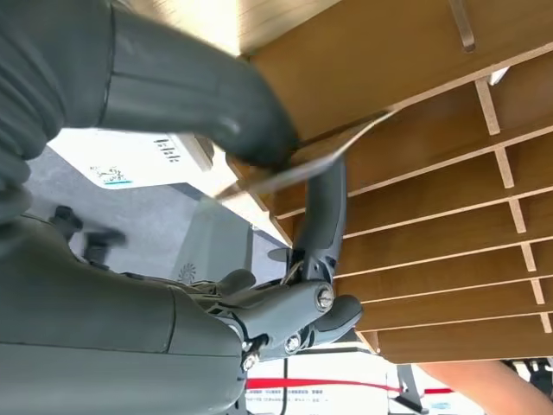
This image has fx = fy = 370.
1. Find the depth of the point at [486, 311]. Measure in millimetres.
192 millimetres from the camera.
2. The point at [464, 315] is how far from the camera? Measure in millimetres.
Depth: 197 millimetres.
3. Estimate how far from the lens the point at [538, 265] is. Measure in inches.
It's roughly 7 inches from the lens.
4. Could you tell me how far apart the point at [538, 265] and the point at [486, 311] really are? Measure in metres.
0.04 metres
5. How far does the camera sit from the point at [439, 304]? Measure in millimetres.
Somewhere near 207 millimetres.
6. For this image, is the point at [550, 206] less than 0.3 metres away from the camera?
yes
